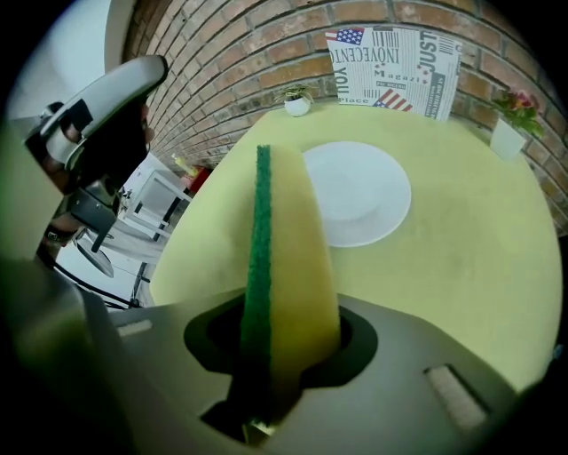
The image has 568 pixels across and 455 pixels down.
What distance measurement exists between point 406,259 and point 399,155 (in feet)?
0.470

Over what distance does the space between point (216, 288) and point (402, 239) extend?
0.693ft

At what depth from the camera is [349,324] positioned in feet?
0.183

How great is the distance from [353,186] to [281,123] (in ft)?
0.870

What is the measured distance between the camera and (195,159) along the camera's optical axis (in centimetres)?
94.1

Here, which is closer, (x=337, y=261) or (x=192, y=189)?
(x=337, y=261)

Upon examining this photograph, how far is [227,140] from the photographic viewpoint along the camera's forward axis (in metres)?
0.603

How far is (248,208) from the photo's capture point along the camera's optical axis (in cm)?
18.8

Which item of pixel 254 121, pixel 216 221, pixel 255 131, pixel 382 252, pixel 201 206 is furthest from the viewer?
pixel 254 121

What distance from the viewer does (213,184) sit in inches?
10.12

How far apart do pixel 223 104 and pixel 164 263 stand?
58.0 centimetres

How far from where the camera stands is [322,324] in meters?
0.062

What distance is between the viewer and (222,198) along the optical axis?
0.730 feet

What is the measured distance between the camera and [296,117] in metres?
0.279

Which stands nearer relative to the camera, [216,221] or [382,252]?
[382,252]

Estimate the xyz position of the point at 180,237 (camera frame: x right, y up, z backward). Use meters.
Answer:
(-0.200, -0.029, -0.220)

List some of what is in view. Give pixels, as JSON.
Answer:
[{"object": "newsprint card", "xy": [392, 61]}]

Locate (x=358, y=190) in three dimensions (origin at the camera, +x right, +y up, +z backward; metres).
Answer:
(0.085, 0.036, -0.140)
